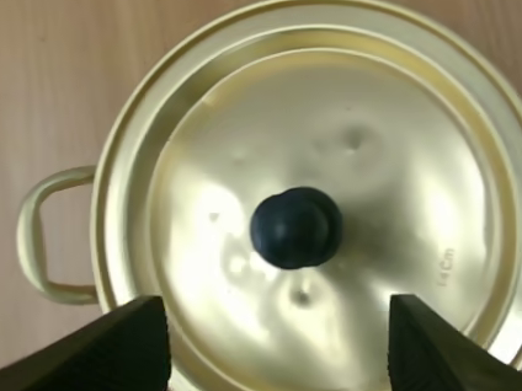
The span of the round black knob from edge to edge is 0.030 m.
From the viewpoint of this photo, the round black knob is 0.146 m away.
